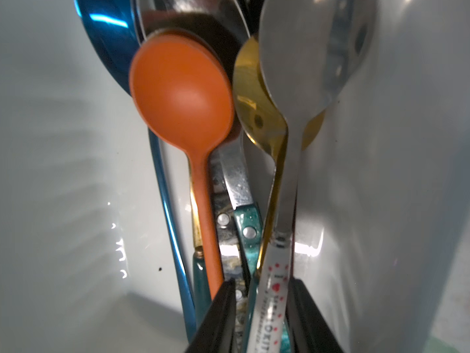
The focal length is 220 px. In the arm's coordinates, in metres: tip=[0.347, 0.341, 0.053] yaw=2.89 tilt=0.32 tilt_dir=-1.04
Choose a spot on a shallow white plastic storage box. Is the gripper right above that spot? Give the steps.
Shallow white plastic storage box: pixel (24, 130)
Going straight down, the gripper lands at: (256, 287)
Gap right in the image ≈ -0.100 m
Gap up in the image ≈ 0.061 m
Image right, in the arm's axes = (cos(yaw), sin(yaw)) = (cos(2.89), sin(2.89)) = (-0.969, 0.249)
Image up, in the arm's axes = (-sin(yaw), cos(yaw)) = (-0.249, -0.969)
Move = gap right · image right + gap up · image up = -0.100 · (-0.969, 0.249) + 0.061 · (-0.249, -0.969) = (0.082, -0.084) m
Target = tip + move = (0.347, 0.341) + (0.082, -0.084) = (0.429, 0.257) m
Length of the move = √(0.082² + (-0.084)²) = 0.117 m
Lined up (within 0.02 m)? 0.117 ≥ 0.02, so no
